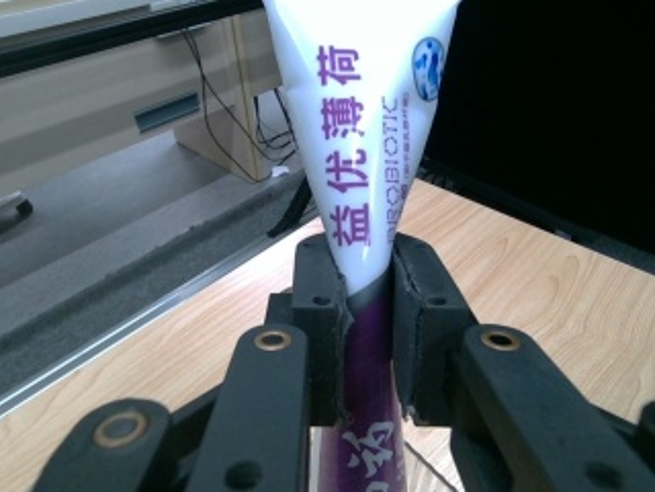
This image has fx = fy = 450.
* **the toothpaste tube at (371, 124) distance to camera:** 8.5 cm
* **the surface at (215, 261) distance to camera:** 140.4 cm
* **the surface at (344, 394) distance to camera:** 9.2 cm
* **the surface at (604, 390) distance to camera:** 33.4 cm
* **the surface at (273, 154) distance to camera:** 179.2 cm
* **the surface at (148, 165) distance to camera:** 188.4 cm
